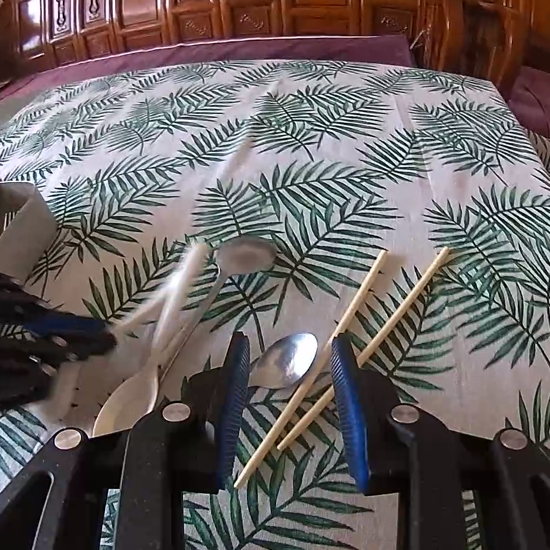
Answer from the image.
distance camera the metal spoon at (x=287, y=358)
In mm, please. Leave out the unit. 218
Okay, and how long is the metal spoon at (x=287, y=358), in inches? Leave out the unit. 1.8
